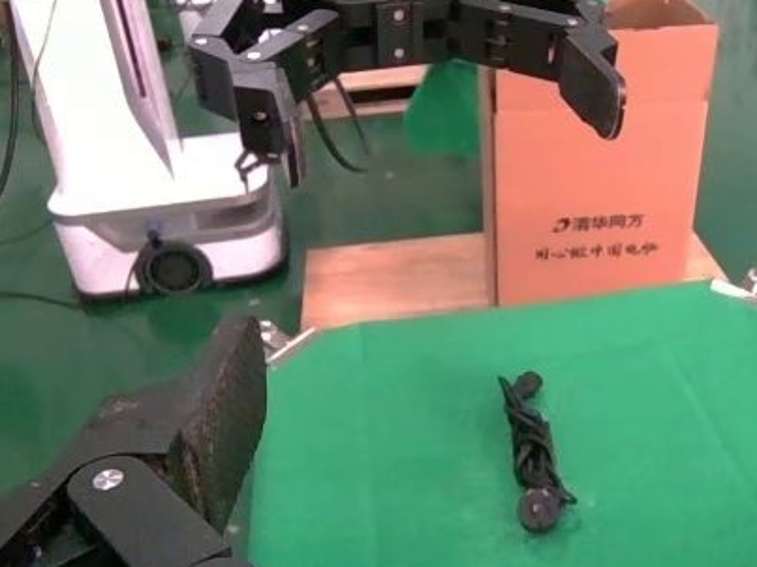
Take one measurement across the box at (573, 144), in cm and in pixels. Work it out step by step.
Actual span ≈ 43.0 cm
Edges: (483, 144), (703, 144)
Apparent span = 703 - 483 = 220 px
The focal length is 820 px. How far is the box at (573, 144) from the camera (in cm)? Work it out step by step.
Depth = focal length · actual span / apparent span = 820 · 43.0 / 220 = 160.3 cm
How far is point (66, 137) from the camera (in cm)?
212.3
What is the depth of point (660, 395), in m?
0.860
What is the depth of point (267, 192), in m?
2.393
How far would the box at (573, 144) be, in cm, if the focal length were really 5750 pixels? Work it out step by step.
Depth = focal length · actual span / apparent span = 5750 · 43.0 / 220 = 1123.9 cm
